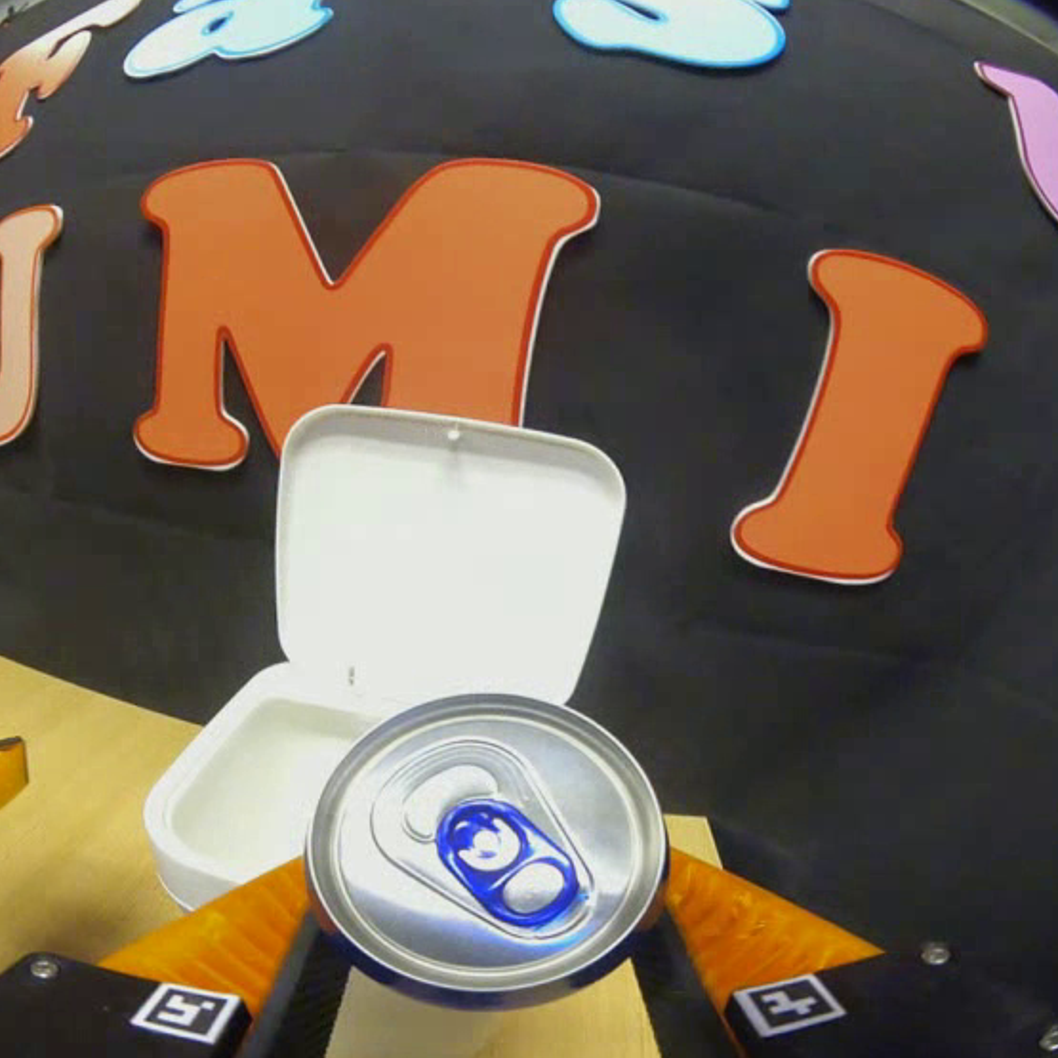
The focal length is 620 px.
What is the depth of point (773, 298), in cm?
33.6
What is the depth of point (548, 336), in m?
0.378
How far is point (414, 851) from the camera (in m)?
0.101
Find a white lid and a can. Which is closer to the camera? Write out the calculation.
White lid: pixel (450, 515), depth: about 32.2 cm
Can: pixel (485, 849), depth: about 10.0 cm
Compare the depths: 10.0 < 32.2
Closer to the camera: can
